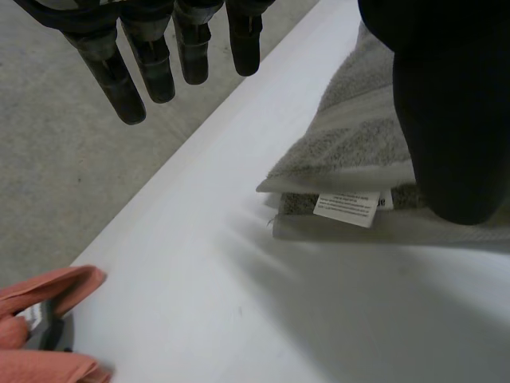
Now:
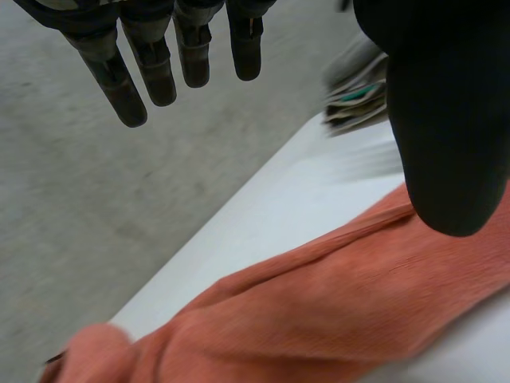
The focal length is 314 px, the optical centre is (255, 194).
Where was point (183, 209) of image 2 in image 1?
[212, 74]
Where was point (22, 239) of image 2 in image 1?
[67, 99]
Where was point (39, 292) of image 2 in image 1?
[91, 148]
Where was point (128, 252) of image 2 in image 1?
[163, 115]
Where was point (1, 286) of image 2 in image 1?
[59, 141]
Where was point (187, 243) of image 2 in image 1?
[218, 108]
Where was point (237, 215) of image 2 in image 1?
[266, 75]
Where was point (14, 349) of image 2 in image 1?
[81, 193]
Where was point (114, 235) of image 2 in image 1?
[148, 98]
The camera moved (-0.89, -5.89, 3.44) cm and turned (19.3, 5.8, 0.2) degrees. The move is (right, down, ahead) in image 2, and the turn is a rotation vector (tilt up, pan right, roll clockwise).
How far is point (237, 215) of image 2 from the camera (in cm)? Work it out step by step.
Same point in image 1: (266, 75)
Lens distortion: small
Without the rotation = (266, 75) rotated by (-19.3, -5.8, -0.2) degrees = (234, 186)
Parallax in y = 186 − 215 = -29 px
Pixels from centre = 186 − 194 = -8 px
Depth = (focal length × move down − pixels from centre × move ahead) / parallax = (314 × (-5.89) − (-8) × 3.44) / (-29) = (-1849.46 − (-27.52)) / (-29) = -1821.94 / (-29) = 62.8 cm
